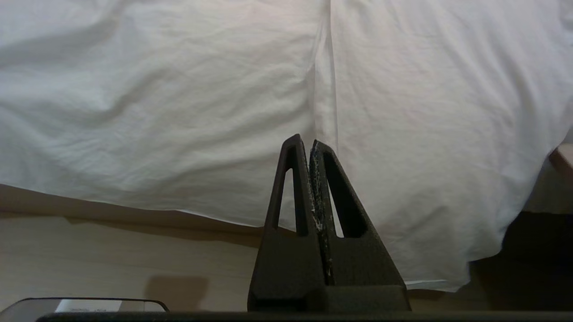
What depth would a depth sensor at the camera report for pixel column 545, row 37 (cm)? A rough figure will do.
about 37 cm
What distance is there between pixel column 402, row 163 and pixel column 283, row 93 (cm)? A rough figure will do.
about 18 cm
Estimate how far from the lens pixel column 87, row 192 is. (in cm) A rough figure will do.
about 53 cm
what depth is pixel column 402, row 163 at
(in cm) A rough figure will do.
about 36 cm
